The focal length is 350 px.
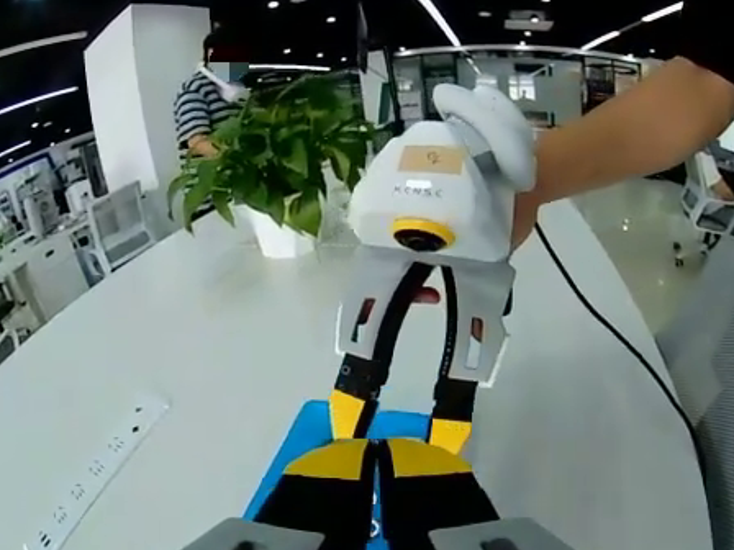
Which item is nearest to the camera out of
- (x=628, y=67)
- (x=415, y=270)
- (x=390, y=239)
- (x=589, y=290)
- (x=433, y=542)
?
(x=433, y=542)

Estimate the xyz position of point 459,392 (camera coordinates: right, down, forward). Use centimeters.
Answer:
(4.8, 6.1, 16.8)

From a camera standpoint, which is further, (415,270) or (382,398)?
(382,398)

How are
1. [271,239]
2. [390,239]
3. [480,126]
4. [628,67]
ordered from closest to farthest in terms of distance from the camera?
[480,126] → [390,239] → [271,239] → [628,67]

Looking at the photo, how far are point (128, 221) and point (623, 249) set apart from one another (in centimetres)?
366.9

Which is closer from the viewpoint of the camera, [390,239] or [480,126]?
[480,126]

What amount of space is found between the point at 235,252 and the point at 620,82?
21.904 feet

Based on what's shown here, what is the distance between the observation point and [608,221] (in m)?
2.59

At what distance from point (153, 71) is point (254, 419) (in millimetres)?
3290

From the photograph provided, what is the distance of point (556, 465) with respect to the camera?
0.746 feet

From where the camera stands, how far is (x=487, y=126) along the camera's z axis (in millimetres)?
126

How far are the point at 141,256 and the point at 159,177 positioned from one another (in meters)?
2.13

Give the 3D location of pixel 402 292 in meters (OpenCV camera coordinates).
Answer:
(0.020, 0.010, 0.192)

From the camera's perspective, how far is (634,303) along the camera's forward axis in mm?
388

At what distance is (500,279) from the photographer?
0.568 feet

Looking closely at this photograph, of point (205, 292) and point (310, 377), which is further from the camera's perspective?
point (205, 292)

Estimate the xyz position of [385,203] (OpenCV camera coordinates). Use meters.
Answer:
(0.007, -0.028, 0.134)

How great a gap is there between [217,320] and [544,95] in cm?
629.8

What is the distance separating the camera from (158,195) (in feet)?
8.30

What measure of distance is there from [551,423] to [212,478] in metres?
0.32

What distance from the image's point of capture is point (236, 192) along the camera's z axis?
0.53 meters

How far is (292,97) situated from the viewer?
0.57 metres

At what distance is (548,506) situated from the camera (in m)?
0.20
